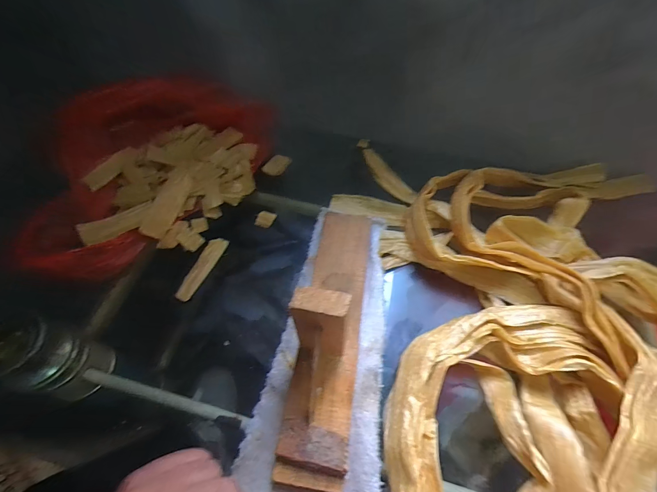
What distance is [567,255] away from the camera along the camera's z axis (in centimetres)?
38.1

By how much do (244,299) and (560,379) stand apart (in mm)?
336

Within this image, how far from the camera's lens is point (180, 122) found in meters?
0.458

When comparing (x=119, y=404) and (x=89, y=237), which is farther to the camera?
(x=119, y=404)

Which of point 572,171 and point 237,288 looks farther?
point 572,171

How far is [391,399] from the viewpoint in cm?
29.8

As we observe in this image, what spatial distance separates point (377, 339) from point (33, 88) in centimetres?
47.9

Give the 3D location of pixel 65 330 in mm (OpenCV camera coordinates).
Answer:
(-325, 105, 387)

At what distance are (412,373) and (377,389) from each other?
0.039m

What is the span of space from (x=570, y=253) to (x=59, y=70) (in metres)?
0.678

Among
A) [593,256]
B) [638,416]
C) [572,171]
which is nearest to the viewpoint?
[638,416]

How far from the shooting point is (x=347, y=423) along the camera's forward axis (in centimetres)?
27.4

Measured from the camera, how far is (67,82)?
0.408m

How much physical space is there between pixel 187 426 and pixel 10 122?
0.507 meters

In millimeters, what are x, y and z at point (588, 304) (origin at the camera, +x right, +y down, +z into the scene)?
(247, 56, 296)

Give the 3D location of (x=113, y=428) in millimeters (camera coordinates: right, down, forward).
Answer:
(-328, 279, 478)

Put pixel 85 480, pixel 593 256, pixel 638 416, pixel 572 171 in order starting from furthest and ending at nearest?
pixel 572 171 → pixel 593 256 → pixel 85 480 → pixel 638 416

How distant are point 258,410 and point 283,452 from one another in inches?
2.19

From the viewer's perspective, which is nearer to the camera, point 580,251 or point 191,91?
point 580,251

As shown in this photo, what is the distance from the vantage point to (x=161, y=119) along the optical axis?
44.8 cm

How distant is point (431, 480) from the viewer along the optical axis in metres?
0.251

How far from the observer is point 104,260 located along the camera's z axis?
362 mm

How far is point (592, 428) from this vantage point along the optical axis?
27.6cm
